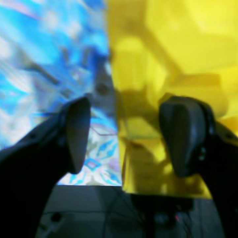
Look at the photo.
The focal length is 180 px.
distance camera to the tablecloth at <3, 82> ... 153 mm.
distance from camera to the surface at <97, 173> ... 172 mm.
the T-shirt at <234, 49> depth value ... 110 mm.
the surface at <97, 152> camera depth ... 163 mm.
which farther the surface at <123, 52> or the surface at <40, 67> ... The surface at <40, 67>.
Euclidean the tablecloth at <3, 82>–the T-shirt at <234, 49> ... 173 mm.
proximity winner the surface at <70, 88> vs the surface at <203, 28> ... The surface at <203, 28>.
